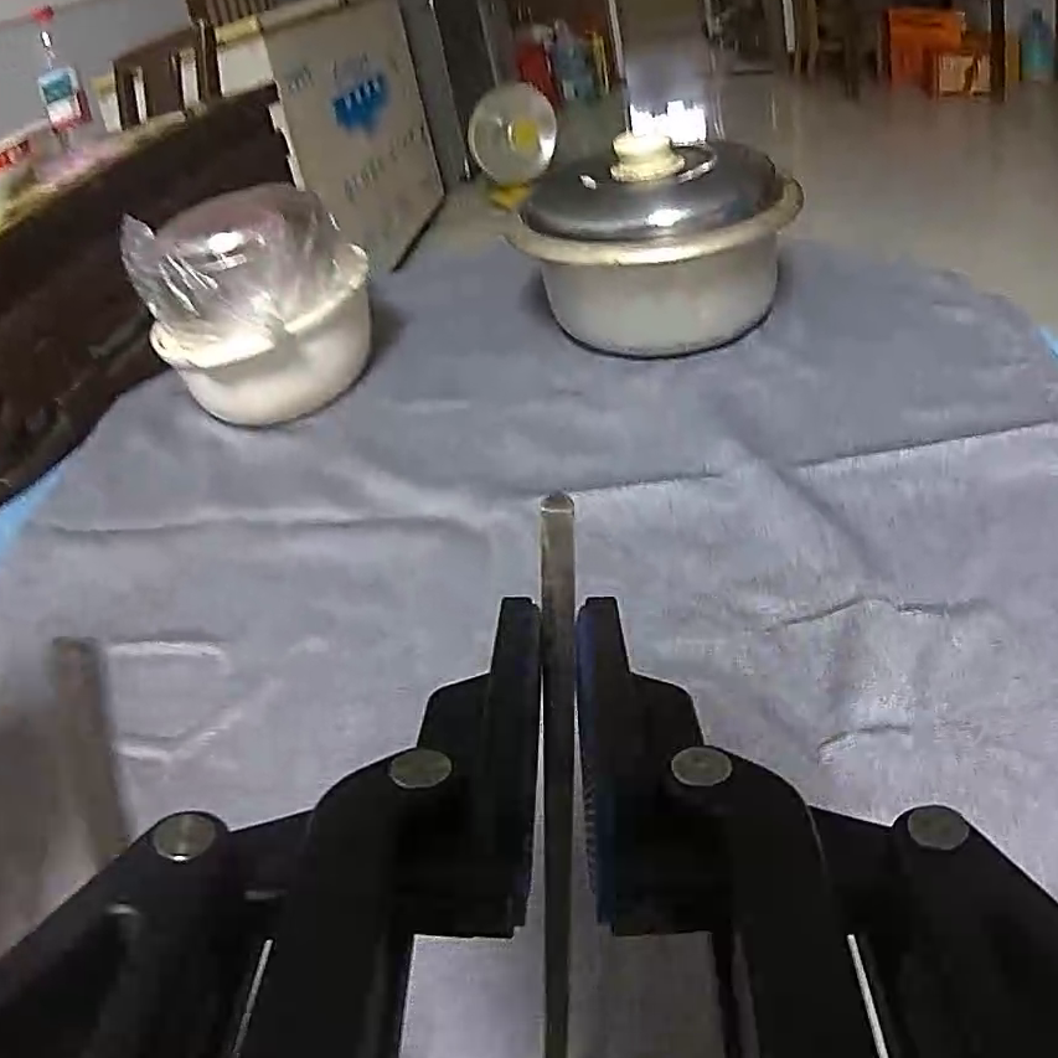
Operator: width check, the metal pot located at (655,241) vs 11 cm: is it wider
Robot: Yes
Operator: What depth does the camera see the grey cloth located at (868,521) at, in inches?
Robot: Around 15 in
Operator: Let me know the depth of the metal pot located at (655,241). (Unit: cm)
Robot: Around 48 cm
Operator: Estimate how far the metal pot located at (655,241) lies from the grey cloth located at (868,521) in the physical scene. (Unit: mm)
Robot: Around 220 mm
